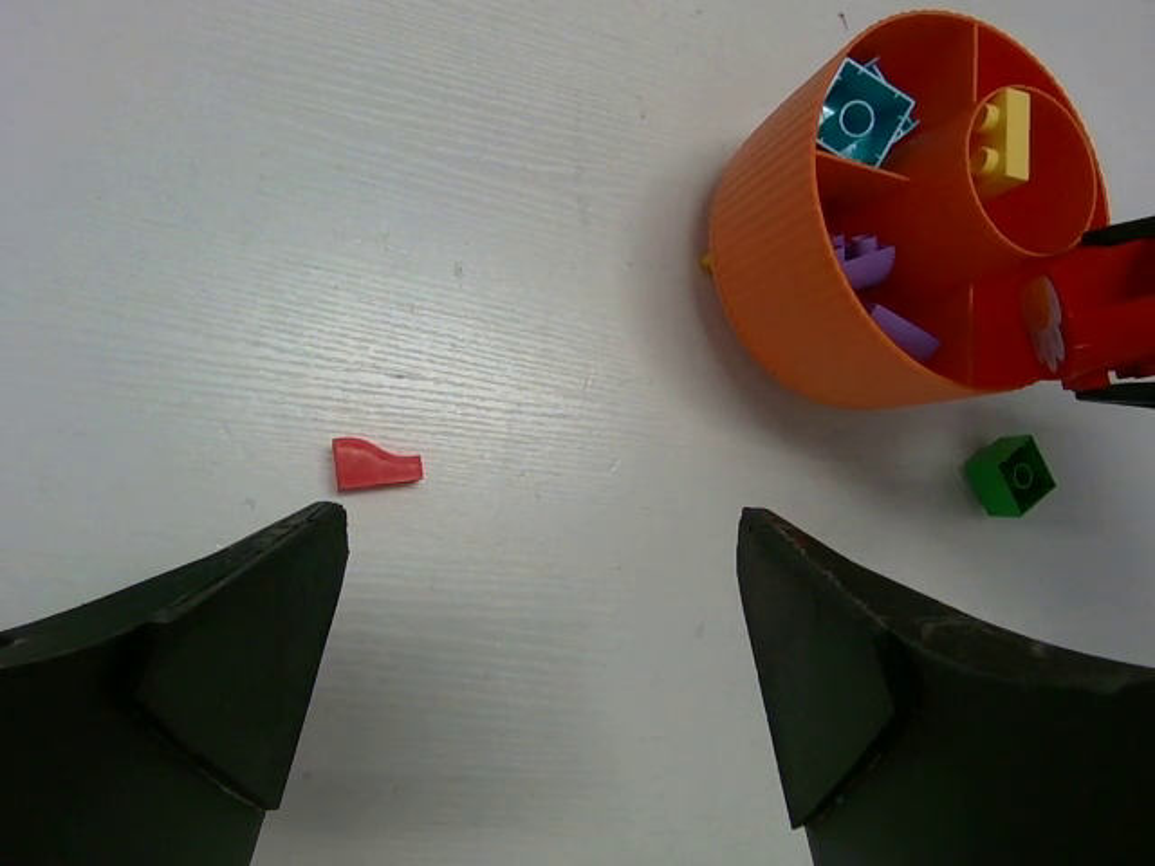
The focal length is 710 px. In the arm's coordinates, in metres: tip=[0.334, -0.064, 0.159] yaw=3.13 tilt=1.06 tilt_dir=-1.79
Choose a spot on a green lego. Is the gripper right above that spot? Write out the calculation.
Green lego: at (1007, 473)
Spot straight below the gripper: (426, 528)
Gap right in the picture ≈ 0.295 m
Gap up in the picture ≈ 0.030 m
Picture right, in the arm's axes = (cos(yaw), sin(yaw)) = (cos(3.13), sin(3.13)) = (-1.000, 0.012)
Picture up, in the arm's axes = (-sin(yaw), cos(yaw)) = (-0.012, -1.000)
Move = gap right * picture right + gap up * picture up = 0.295 * (-1.000, 0.012) + 0.030 * (-0.012, -1.000) = (-0.295, -0.026) m
Target = tip + move = (0.334, -0.064) + (-0.295, -0.026) = (0.039, -0.090) m
Distance to move = sqrt((-0.295)^2 + (-0.026)^2) = 0.296 m
Lined up (within 0.02 m)? 0.296 >= 0.02, so no
